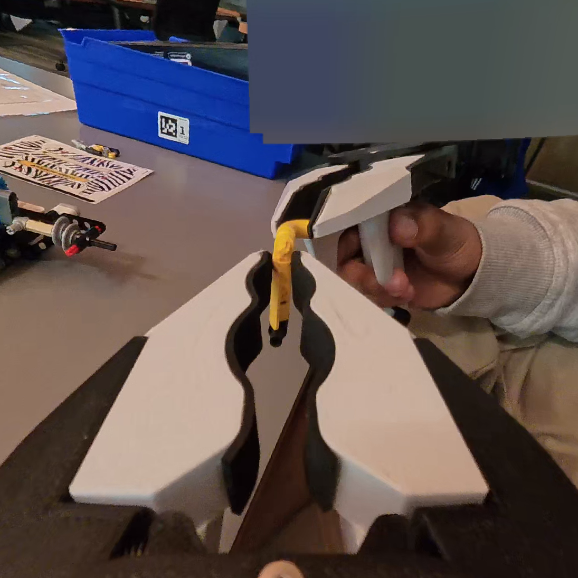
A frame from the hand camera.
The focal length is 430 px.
> In this picture, how far from the camera is pixel 570,231? (in inches)
11.7
> Estimate the distance from the camera to pixel 82,0. (in inches)
87.0
> I want to know how far pixel 479,381 is from the camera. (in inches)
14.9
